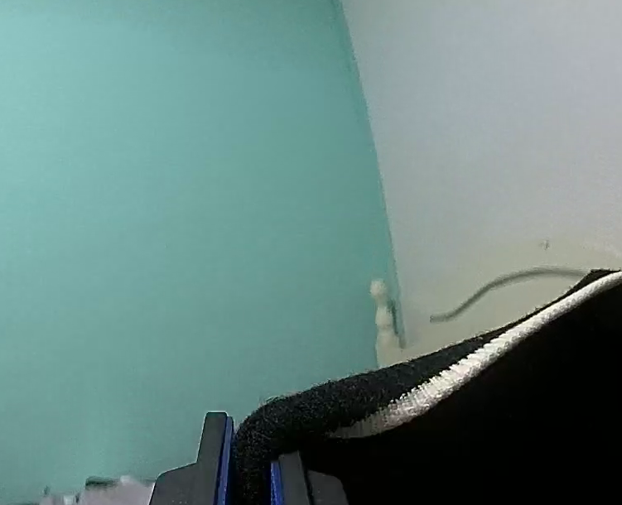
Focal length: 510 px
<question>Out of pixel x=51, y=459 and pixel x=366, y=353, which is closer in?
[A] pixel x=51, y=459
[B] pixel x=366, y=353</question>
<answer>[A] pixel x=51, y=459</answer>
<question>Is it more than 0.8 m from the camera to pixel x=61, y=291?
[A] Yes
[B] No</question>
<answer>[A] Yes</answer>
<question>Report the point-to-point distance between pixel x=468, y=183 and pixel x=528, y=64.
[A] 0.29 m
[B] 0.58 m
[C] 0.41 m</question>
<answer>[C] 0.41 m</answer>
<question>Give the depth of pixel x=528, y=64 relative to the camera.
[A] 0.72 m
[B] 1.20 m</question>
<answer>[B] 1.20 m</answer>
<question>Has pixel x=54, y=226 got more than 0.6 m of space between it and the camera?
[A] Yes
[B] No</question>
<answer>[A] Yes</answer>
<question>Between pixel x=348, y=263 and pixel x=51, y=459, what's the distance?
[A] 0.37 m
[B] 2.00 m
[C] 1.14 m
[D] 0.65 m</question>
<answer>[C] 1.14 m</answer>
<question>For this image, is the camera closer to pixel x=468, y=183 or not, when compared with pixel x=348, y=263?
[A] No
[B] Yes</question>
<answer>[B] Yes</answer>
